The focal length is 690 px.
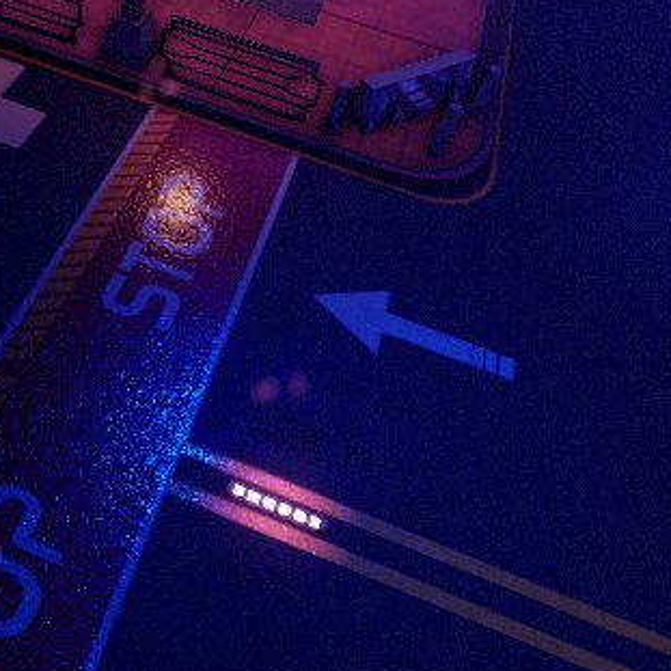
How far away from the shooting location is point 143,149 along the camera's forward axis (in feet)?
34.8

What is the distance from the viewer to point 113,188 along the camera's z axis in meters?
10.0

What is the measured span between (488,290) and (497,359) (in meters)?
1.20

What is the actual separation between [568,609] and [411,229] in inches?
213

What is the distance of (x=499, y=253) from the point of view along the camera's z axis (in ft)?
37.9

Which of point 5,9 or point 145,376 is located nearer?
point 145,376

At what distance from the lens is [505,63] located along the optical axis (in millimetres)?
14567

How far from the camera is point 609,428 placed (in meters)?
10.4

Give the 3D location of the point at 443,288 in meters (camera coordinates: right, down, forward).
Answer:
(1.54, -0.79, 10.86)

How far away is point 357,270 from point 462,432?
2.67m

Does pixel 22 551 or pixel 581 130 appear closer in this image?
pixel 22 551

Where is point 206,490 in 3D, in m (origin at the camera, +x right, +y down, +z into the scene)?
(-1.55, 1.74, 8.25)

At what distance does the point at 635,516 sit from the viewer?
32.1 feet

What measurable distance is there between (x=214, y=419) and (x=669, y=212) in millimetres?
9205

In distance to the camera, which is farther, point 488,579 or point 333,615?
point 488,579

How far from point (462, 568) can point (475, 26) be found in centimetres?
1108

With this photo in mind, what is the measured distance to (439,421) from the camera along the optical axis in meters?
9.65

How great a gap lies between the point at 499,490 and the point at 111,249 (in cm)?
595

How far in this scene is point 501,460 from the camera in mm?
9630

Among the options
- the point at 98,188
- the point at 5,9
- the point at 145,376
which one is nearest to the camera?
the point at 145,376

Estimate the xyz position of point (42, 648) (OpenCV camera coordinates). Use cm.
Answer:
(-292, 303, 699)

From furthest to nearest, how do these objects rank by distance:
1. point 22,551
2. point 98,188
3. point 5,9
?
1. point 5,9
2. point 98,188
3. point 22,551

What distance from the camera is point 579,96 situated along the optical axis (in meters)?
14.6
